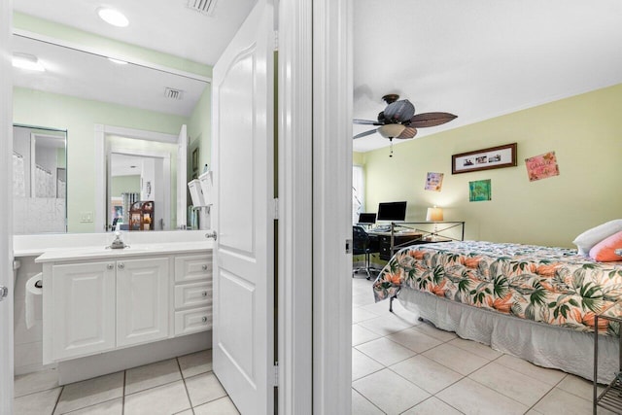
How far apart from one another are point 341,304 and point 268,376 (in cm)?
45

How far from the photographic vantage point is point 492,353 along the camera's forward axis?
220cm

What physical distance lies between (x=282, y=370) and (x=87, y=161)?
2.01m

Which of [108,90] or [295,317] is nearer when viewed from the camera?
[295,317]

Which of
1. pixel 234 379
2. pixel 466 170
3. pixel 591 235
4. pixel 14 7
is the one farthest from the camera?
pixel 466 170

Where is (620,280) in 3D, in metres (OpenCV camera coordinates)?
(1.88, 0.44, 1.70)

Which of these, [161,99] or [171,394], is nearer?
[171,394]

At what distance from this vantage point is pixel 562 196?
10.7ft

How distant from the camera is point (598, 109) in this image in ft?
9.94

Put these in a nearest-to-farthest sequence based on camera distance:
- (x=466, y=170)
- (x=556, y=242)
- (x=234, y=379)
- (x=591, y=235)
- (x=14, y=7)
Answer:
(x=234, y=379) → (x=14, y=7) → (x=591, y=235) → (x=556, y=242) → (x=466, y=170)

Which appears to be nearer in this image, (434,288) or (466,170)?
(434,288)

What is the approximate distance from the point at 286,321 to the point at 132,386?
51.3 inches

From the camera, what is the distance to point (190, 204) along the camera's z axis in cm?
247

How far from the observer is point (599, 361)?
1802 millimetres

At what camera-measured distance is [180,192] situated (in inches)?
95.7

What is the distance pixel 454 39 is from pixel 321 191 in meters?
2.03

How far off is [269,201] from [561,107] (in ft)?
12.8

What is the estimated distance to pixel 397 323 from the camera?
280 centimetres

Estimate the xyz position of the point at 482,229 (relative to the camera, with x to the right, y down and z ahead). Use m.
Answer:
(2.45, 0.32, 4.00)

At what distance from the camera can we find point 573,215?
10.4ft

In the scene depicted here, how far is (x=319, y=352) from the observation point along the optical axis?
1.15 meters

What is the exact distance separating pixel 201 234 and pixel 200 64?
1.50 meters

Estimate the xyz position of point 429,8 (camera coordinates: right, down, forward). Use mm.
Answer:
(812, -1369, 1929)
